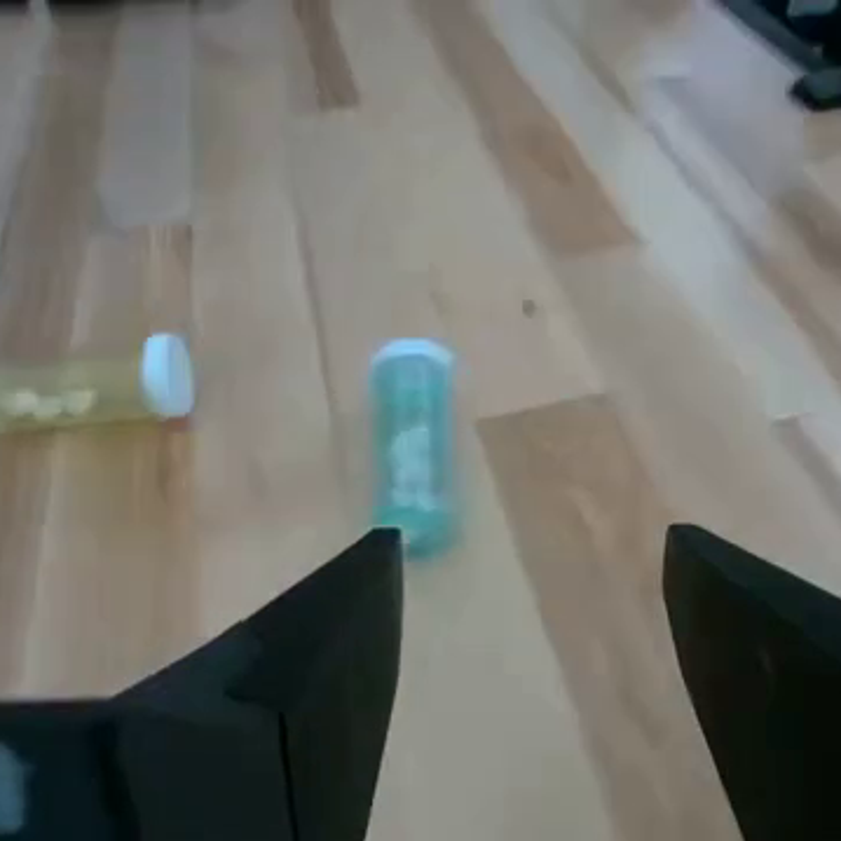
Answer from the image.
forward gripper travel left to the yellowish pill bottle @ (x=69, y=394): 14cm
range to the pale teal bottle @ (x=411, y=375): 23cm
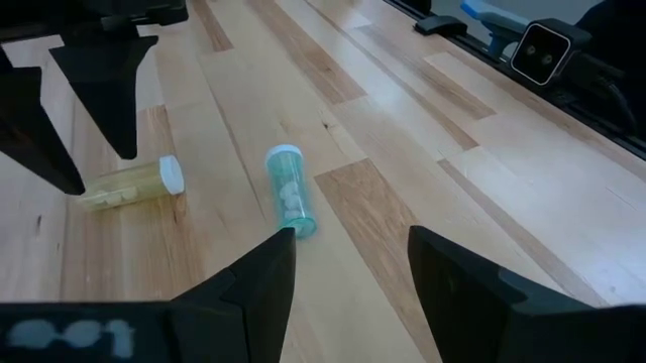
forward gripper travel left to the pale teal bottle @ (x=284, y=159): 12cm
